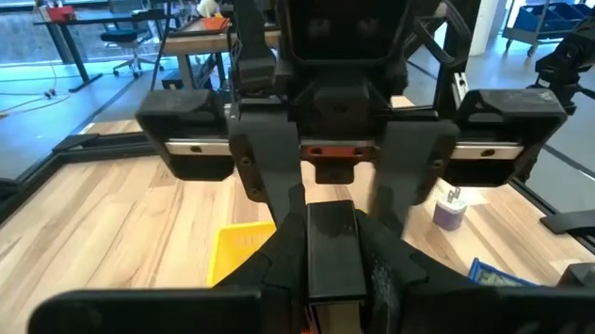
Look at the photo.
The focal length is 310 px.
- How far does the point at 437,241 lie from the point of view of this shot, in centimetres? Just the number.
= 35.3
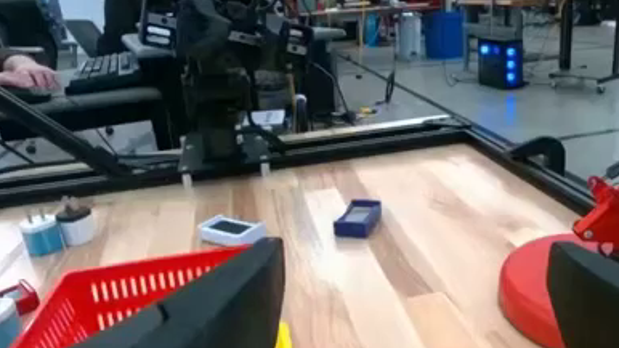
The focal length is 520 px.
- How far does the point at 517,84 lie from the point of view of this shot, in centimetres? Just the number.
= 450.0
